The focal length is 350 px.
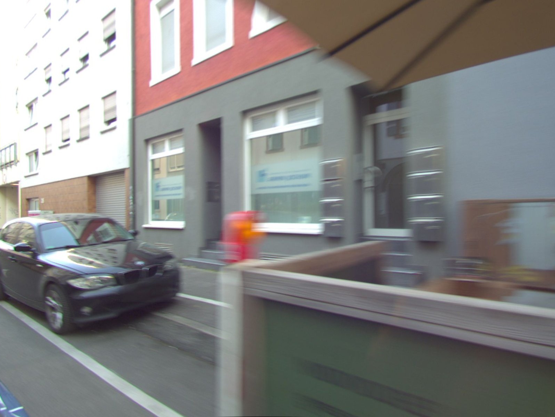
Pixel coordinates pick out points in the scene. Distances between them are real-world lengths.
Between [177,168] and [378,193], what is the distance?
6056 mm

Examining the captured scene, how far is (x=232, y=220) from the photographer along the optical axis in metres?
7.51

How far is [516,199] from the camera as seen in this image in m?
4.33

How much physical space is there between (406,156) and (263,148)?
308cm

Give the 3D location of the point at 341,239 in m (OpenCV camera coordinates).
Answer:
(1.06, 0.50, 5.87)

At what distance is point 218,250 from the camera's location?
8.25m

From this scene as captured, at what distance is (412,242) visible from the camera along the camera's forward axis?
552cm

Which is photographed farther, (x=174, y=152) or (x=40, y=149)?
(x=40, y=149)

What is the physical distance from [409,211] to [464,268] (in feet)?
4.43

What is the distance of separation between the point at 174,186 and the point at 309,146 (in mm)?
4181

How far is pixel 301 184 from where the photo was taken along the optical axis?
6.71 m

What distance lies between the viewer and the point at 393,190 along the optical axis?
19.8 feet

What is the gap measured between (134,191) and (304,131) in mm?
5871

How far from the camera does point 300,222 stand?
23.1ft

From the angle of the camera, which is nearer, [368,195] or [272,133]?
[368,195]

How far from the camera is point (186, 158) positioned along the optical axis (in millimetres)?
9590

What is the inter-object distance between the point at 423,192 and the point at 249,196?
3.63 meters

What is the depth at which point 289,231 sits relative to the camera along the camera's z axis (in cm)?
674

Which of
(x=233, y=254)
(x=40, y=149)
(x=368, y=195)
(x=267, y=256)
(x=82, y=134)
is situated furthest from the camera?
(x=40, y=149)

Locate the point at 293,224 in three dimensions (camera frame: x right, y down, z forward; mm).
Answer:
(325, 324, 7177)

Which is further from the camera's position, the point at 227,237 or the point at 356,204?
the point at 227,237

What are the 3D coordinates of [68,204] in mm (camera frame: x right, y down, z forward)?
(-8597, -160, 13884)

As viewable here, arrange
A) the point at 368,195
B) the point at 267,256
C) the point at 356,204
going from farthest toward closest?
the point at 267,256 → the point at 368,195 → the point at 356,204
